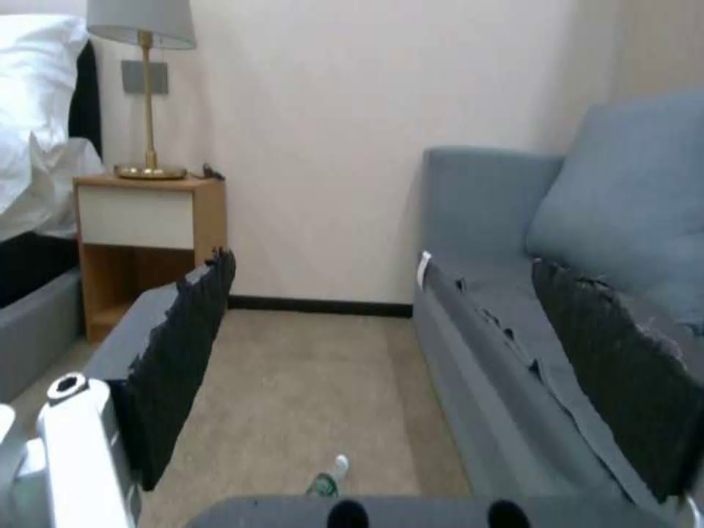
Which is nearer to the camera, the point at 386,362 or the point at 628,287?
the point at 628,287

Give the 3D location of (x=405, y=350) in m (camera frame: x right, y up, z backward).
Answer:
(0.203, -0.249, -1.382)

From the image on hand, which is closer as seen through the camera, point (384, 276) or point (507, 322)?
point (507, 322)

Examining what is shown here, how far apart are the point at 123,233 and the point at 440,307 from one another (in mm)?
1044

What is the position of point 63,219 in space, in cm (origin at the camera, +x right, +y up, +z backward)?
(-96.4, 11.2, -117.7)

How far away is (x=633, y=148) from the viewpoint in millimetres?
990

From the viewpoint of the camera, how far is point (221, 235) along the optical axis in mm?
1452

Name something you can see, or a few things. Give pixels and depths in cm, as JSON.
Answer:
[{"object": "bottle", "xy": [328, 479], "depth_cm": 74.1}]

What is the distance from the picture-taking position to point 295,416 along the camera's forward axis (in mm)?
1005

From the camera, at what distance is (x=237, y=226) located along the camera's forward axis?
154.2 centimetres

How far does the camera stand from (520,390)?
22.49 inches

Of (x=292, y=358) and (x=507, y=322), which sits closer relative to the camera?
(x=507, y=322)

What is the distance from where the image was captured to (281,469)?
0.838m

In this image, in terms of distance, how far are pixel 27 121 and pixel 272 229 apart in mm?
834

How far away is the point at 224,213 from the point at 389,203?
700mm

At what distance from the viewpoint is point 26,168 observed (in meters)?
0.897

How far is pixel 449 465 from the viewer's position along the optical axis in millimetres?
887

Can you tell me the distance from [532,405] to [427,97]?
1156mm
